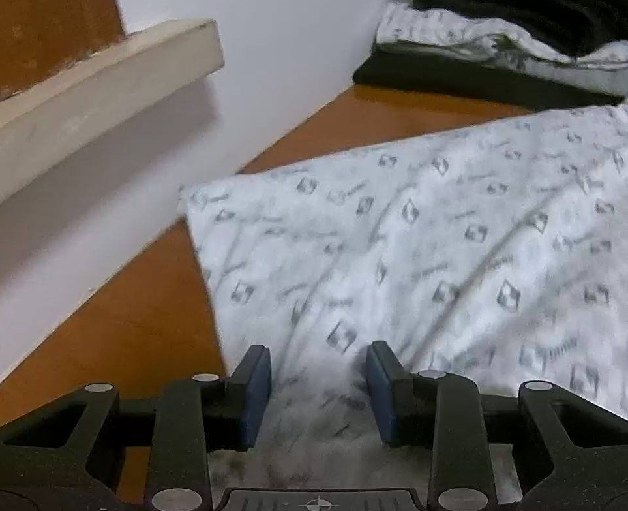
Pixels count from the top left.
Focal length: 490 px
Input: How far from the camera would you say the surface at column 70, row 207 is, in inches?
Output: Roughly 8.8 in.
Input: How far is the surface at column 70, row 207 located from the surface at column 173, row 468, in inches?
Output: Roughly 7.6 in.
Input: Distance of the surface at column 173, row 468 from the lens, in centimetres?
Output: Roughly 6.9 cm.
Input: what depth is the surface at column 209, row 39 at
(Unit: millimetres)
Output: Roughly 227 mm.
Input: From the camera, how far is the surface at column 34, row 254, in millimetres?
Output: Roughly 211 mm.
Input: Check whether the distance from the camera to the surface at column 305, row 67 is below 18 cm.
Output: No.
